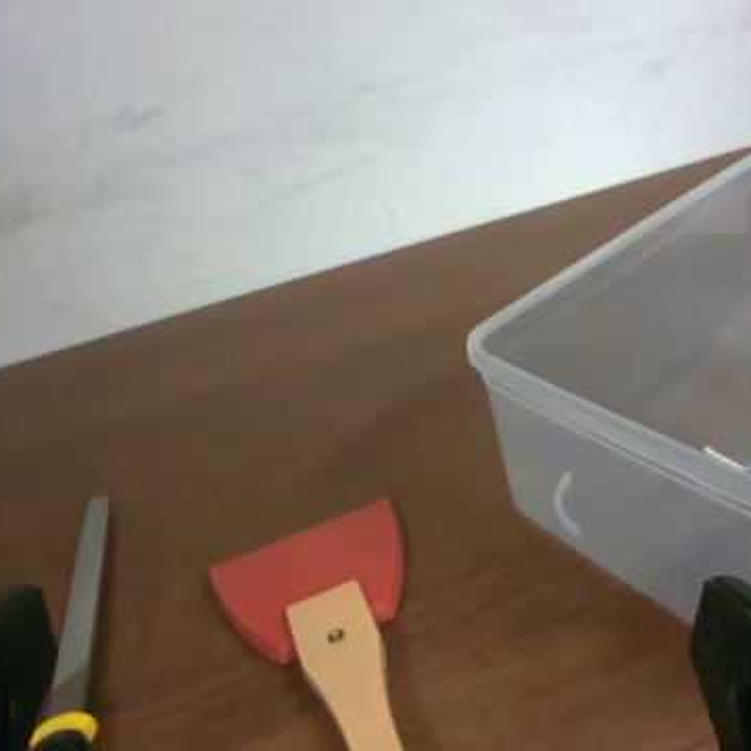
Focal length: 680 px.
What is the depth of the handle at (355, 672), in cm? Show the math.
Actual size ≈ 3.0 cm
Edge pixels: (313, 686), (384, 663)
Apparent size = sqrt((384 - 313)^2 + (686 - 663)^2) = 75 px
Depth = focal length * actual size / apparent size = 680 * 3.0 / 75 = 27.2 cm
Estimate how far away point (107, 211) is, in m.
0.567
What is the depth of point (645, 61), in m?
0.600
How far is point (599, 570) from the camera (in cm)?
29.8
